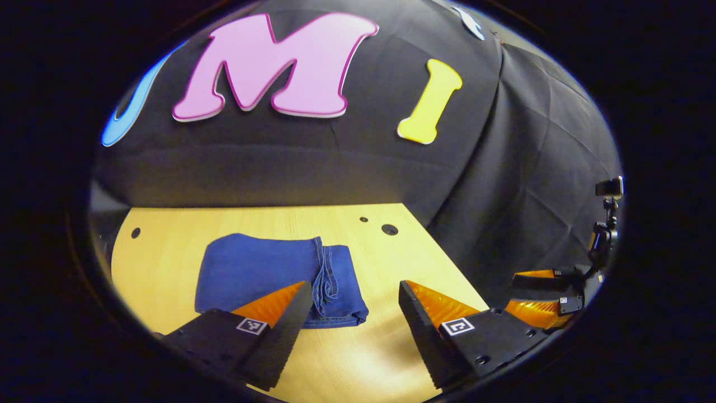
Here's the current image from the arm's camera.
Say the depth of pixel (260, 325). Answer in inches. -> ~2.2in.
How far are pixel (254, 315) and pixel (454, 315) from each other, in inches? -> ~4.3in.
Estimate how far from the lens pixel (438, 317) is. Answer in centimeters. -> ~7.0cm.
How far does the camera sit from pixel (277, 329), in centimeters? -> ~6.1cm.
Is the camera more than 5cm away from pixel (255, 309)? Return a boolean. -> True
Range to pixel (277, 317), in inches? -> ~2.8in.
